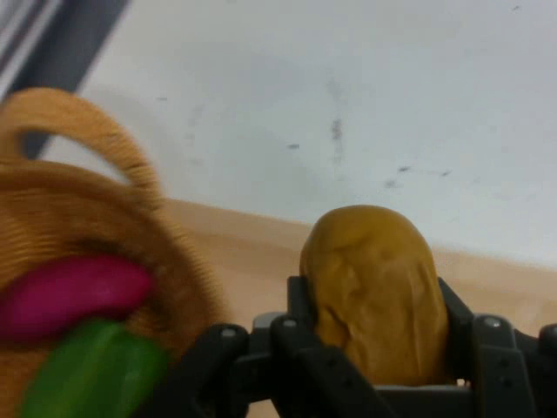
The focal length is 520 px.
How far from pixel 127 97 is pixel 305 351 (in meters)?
0.35

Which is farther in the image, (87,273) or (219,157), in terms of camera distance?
(219,157)

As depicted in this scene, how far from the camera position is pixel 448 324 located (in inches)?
5.95

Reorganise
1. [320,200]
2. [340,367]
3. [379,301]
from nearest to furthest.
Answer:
[340,367] < [379,301] < [320,200]

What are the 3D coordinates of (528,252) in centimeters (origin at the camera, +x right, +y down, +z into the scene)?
(16.8, 3.0, 35.8)

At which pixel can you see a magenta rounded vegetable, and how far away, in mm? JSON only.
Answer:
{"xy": [73, 293], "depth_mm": 307}

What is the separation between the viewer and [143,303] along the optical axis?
1.087 feet

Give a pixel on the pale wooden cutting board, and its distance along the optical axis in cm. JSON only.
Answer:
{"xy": [252, 244], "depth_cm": 36.3}

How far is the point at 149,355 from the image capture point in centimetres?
27.7

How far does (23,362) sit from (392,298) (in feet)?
0.89

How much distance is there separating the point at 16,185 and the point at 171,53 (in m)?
0.18

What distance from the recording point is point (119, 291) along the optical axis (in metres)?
0.31

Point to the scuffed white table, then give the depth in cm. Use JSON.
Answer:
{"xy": [348, 86], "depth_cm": 41.2}

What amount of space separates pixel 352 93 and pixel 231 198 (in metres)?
0.13

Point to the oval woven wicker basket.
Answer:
[97, 131]

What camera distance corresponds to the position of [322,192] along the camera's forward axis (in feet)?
1.25

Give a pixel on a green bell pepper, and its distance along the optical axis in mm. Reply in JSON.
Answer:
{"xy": [87, 375], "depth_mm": 265}

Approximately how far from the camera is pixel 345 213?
17.2 cm

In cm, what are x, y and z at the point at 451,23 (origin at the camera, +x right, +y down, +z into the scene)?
(13.9, -14.9, 42.8)

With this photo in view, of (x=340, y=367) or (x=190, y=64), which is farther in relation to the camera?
(x=190, y=64)

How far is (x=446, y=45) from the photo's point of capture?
1.378ft

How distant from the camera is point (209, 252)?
0.36 meters
